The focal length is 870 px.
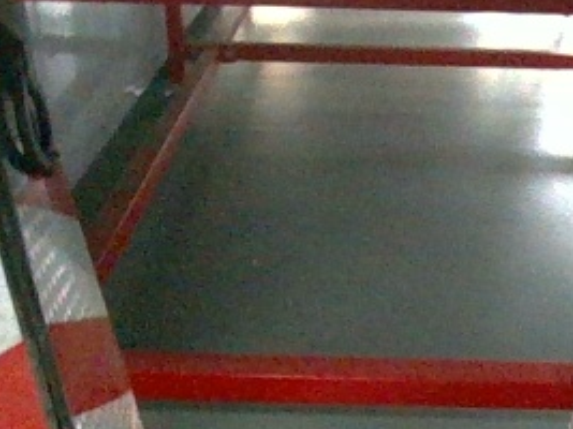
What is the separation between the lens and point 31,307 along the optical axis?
45.9cm

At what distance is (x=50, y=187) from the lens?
0.493 meters

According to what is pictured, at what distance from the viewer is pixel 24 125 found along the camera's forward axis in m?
0.469

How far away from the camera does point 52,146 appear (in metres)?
0.498

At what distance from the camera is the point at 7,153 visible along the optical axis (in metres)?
0.448

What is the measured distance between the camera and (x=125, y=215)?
1.266 metres

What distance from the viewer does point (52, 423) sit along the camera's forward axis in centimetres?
47.3
